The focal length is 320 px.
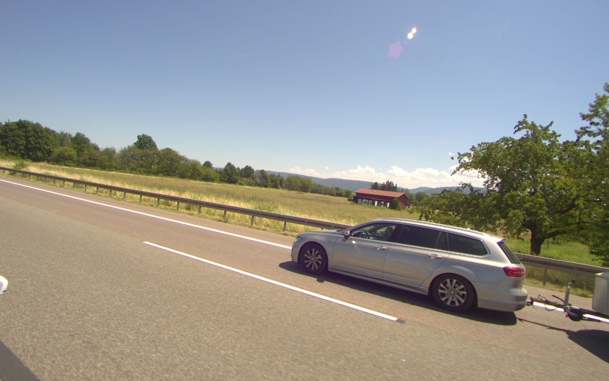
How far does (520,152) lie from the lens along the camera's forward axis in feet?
65.1

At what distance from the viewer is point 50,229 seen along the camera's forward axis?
8104 millimetres

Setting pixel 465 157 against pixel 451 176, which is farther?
pixel 451 176

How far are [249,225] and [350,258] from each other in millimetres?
10888

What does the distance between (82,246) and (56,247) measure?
0.48 meters

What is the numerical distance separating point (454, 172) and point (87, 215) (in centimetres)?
2233

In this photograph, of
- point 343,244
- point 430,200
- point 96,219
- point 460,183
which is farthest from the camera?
point 430,200

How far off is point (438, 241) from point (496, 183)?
1591 cm

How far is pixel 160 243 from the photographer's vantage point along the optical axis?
8.12m

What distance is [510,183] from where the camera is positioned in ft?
57.7

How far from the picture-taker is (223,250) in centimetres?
836

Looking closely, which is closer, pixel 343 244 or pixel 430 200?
pixel 343 244

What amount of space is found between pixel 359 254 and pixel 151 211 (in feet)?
46.9

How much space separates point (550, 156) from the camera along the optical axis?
1753 cm

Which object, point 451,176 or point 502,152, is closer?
point 502,152

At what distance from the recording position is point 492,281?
5.09 m

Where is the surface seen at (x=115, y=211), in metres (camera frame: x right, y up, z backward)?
(-8.64, -0.93, -14.52)

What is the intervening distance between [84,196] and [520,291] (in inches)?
975

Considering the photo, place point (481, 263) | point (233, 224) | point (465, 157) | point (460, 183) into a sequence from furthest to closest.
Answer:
point (460, 183) → point (465, 157) → point (233, 224) → point (481, 263)

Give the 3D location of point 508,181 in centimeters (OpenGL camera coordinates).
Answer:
(1138, 46, -1777)

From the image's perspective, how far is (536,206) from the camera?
15.9m

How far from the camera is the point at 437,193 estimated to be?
2368cm

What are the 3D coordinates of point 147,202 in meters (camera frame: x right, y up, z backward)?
(-11.76, -0.86, -23.75)
